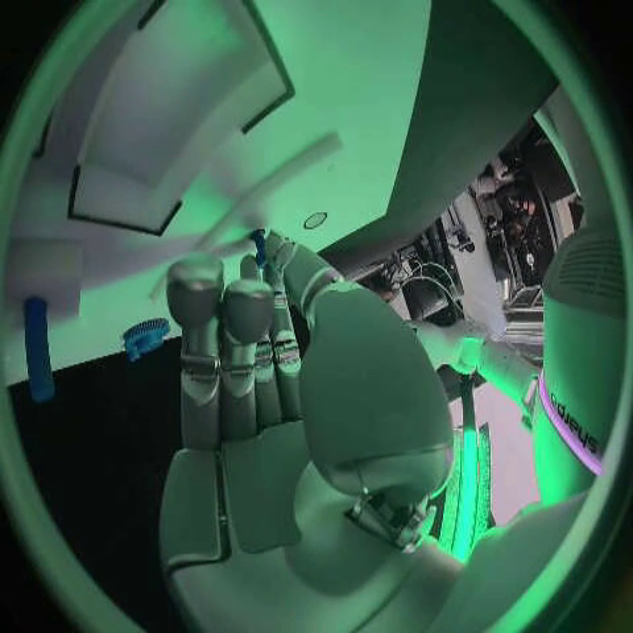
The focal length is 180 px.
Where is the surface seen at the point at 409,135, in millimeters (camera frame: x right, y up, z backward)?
(67, 99, -86)

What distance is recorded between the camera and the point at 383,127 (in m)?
0.076

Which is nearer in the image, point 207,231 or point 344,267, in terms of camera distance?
point 207,231

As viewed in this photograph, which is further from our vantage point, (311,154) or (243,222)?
(243,222)

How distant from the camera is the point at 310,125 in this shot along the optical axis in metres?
0.064

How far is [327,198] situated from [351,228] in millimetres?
95

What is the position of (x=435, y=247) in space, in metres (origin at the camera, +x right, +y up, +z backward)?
(0.411, 0.183, -0.488)

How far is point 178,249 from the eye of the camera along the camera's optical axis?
0.091m

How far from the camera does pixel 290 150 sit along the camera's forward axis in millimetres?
72

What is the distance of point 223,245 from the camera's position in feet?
0.377

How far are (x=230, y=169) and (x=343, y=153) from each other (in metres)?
0.065

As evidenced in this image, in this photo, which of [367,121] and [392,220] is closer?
[367,121]

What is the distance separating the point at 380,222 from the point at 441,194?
0.117 meters

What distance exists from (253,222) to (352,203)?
0.313ft

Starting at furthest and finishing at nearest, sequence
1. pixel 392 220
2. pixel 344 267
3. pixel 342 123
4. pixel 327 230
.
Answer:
pixel 344 267, pixel 392 220, pixel 327 230, pixel 342 123

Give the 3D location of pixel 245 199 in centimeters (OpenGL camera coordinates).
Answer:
(-3.7, 5.2, -8.7)

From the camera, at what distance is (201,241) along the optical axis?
9.8 cm

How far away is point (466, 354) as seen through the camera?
1.227 ft

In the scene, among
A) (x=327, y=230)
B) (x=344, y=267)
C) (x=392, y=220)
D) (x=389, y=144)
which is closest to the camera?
(x=389, y=144)

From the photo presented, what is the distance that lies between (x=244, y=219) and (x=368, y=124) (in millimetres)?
86

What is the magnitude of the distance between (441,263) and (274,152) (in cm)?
64.4

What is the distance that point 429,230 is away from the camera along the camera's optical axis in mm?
460

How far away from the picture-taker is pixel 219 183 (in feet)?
0.223
